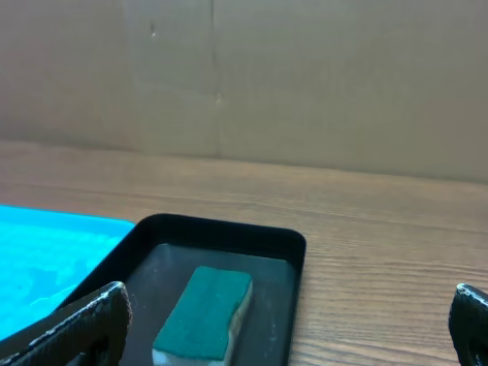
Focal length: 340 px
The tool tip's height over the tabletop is 18 centimetres.
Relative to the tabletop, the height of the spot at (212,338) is 3 centimetres.
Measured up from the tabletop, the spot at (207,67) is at 17 centimetres.
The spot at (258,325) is 0 centimetres above the tabletop.
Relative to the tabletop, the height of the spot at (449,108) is 13 centimetres.
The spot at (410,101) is 14 centimetres above the tabletop.
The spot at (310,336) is 0 centimetres above the tabletop.
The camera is 26 centimetres above the tabletop.
